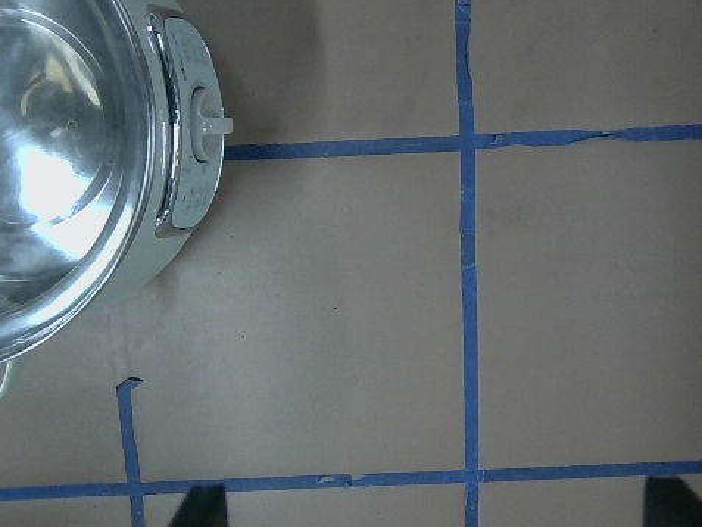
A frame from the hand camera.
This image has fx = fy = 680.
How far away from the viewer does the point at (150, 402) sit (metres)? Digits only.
0.493
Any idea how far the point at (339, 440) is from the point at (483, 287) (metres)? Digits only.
0.151
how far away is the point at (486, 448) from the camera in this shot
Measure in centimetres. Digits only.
48.8
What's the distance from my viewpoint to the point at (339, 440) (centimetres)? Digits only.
49.2
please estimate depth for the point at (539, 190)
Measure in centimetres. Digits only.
45.0
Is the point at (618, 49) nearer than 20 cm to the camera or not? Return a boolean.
false
